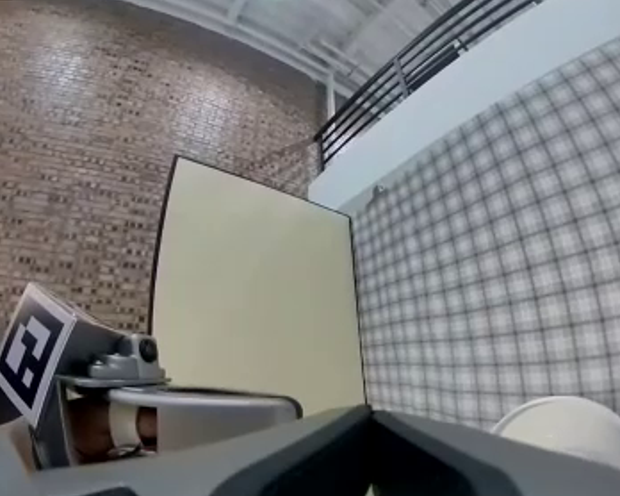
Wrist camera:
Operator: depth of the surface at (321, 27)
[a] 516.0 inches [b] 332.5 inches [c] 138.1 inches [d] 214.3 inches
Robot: [c]
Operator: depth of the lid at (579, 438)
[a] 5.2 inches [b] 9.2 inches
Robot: [b]
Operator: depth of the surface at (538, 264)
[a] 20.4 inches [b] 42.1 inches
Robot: [a]
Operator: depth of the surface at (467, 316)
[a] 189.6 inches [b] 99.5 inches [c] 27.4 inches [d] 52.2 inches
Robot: [c]
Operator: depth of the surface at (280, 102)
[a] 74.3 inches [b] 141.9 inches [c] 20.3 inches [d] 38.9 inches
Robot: [b]
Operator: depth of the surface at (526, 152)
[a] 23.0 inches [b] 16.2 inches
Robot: [a]
